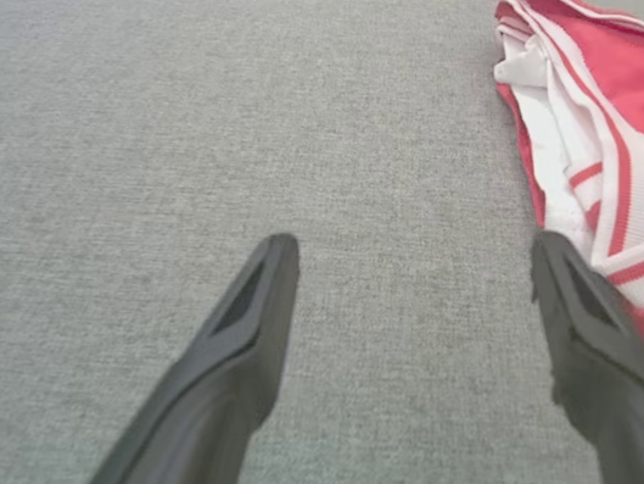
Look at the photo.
From where the picture was taken, the surface at (632, 346) is about 76 millimetres away.
From the viewpoint of this photo, the surface at (67, 126) is 229 millimetres away.
The surface at (261, 399) lies at roughly 88 millimetres from the camera.
The actual distance between the surface at (67, 126) and the surface at (93, 350) is close to 101 millimetres.
The distance separating the surface at (632, 346) and the surface at (413, 32) is roughly 242 millimetres.
From the lens, the surface at (93, 350) is about 164 millimetres away.
